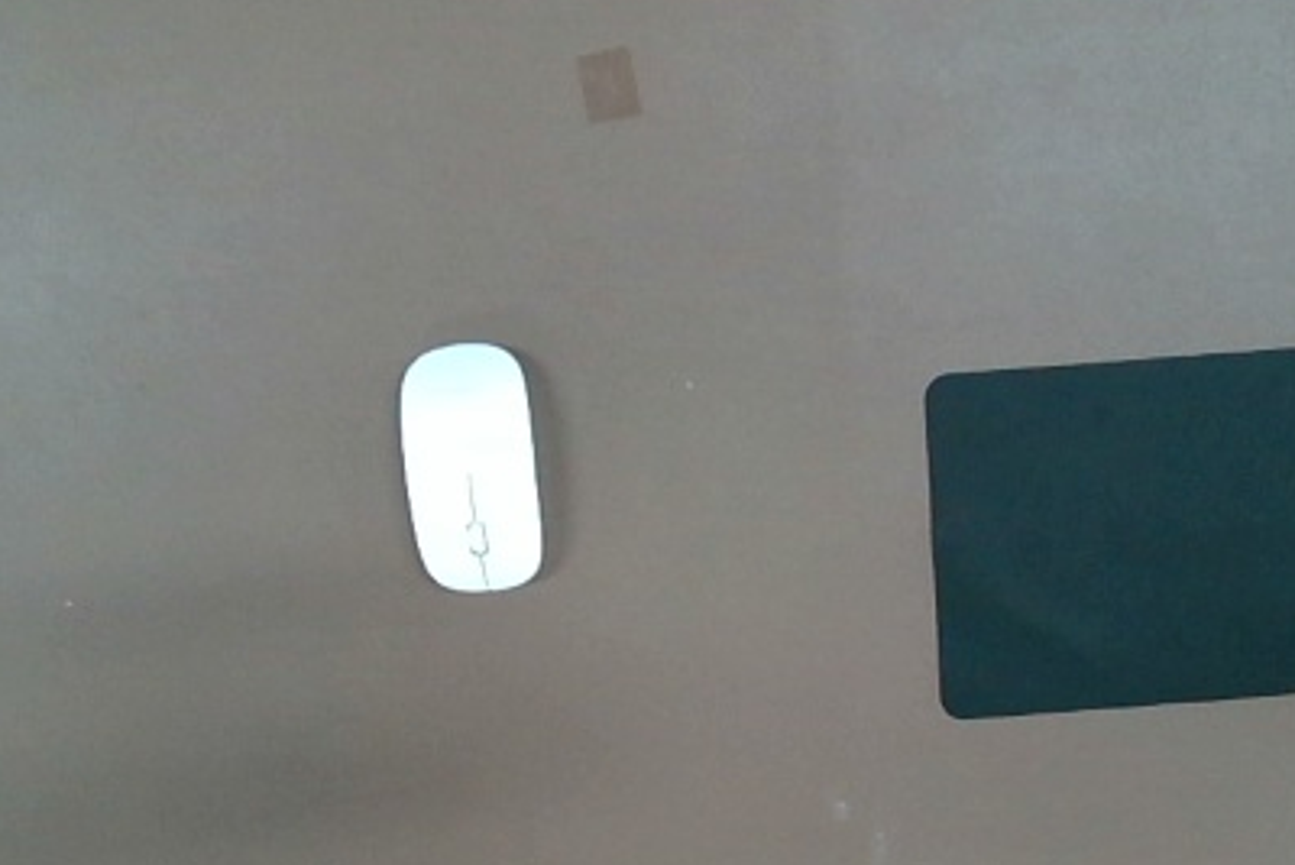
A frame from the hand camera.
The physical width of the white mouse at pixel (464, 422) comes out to 59mm.
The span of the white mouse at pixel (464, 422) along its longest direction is 114mm.
